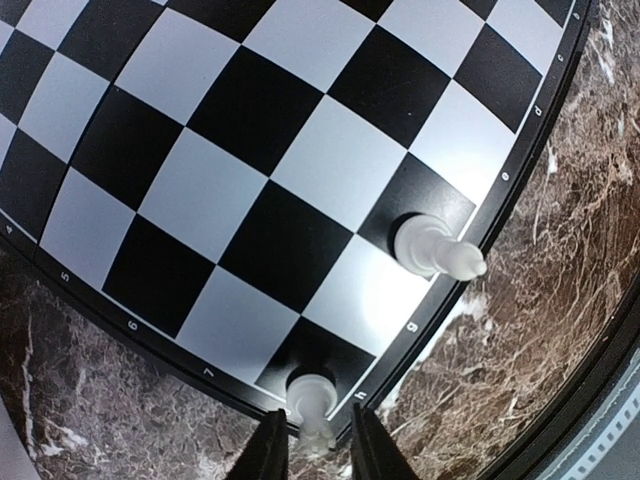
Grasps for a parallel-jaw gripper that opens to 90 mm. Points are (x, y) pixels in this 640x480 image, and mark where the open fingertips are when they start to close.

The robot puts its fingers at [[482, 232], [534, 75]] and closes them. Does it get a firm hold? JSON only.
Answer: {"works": false, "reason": "misses"}

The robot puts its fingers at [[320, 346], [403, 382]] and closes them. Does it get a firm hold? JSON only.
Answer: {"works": false, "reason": "misses"}

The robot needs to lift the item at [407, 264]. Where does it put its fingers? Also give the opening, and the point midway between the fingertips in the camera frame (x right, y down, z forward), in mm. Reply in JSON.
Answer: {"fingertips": [[369, 196], [479, 284]], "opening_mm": 48, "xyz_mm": [36, 1, 100]}

